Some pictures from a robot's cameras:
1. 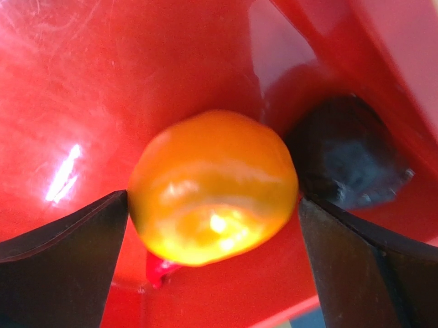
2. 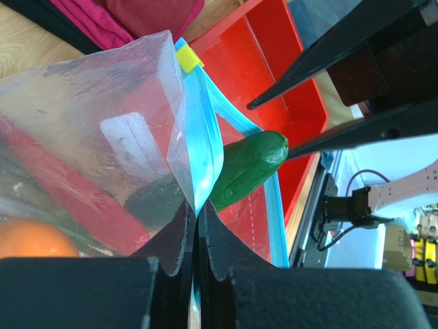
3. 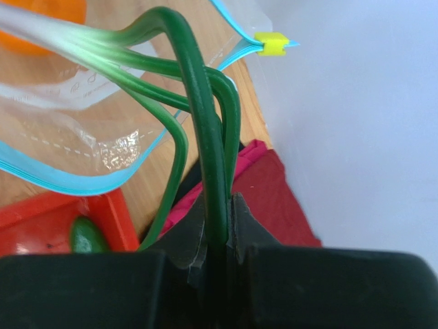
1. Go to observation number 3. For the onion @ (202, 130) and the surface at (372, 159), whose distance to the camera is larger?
The surface at (372, 159) is the more distant one.
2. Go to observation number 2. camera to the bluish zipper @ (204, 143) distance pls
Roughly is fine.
I'd say 14 centimetres.
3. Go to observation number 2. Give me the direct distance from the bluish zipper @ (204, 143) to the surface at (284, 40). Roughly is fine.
Best guess: 50 centimetres.
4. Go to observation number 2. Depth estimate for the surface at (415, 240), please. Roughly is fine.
357 centimetres.
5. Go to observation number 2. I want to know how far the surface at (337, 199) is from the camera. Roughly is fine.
It's 74 centimetres away.
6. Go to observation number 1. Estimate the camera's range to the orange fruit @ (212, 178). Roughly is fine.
Roughly 12 centimetres from the viewpoint.
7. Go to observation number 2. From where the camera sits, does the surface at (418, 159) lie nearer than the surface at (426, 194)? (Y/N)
N
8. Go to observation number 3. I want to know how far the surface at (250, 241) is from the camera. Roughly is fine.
Depth: 8 centimetres.
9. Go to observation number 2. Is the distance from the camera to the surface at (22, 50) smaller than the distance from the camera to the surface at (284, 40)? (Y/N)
Y
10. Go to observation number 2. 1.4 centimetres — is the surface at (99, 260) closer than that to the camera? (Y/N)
N
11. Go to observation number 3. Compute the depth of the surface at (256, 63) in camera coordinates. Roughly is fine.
The depth is 43 centimetres.
